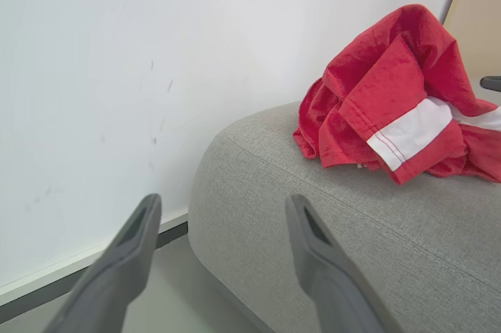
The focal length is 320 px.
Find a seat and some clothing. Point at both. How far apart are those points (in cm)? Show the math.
Seat: at (453, 257), depth ≈ 28.7 cm
Clothing: at (388, 102), depth ≈ 31.6 cm
Difference in the image plane ≈ 15.9 cm
Depth difference = 31.6 - 28.7 = 2.9 cm
Distance = sqrt(difference in the image plane^2 + depth difference^2) = sqrt(15.9^2 + 2.9^2) = 16.2 cm
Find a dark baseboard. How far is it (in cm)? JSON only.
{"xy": [1, 309], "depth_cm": 49.1}
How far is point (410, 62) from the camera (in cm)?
31.9
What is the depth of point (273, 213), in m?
0.388
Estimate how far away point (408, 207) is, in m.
0.321
